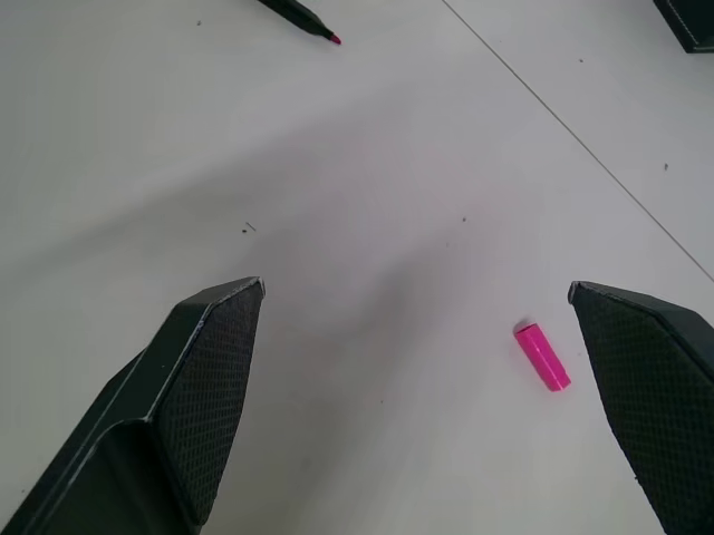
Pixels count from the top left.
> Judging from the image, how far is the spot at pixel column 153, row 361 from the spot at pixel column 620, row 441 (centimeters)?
~8.4 centimeters
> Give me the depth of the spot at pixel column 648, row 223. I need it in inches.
~12.1 inches
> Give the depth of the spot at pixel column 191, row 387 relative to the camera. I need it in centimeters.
~6.5 centimeters
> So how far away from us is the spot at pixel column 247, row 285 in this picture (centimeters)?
~9.5 centimeters
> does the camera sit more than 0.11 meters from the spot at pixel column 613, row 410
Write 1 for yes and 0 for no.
0
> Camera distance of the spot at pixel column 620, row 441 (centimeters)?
~8.2 centimeters
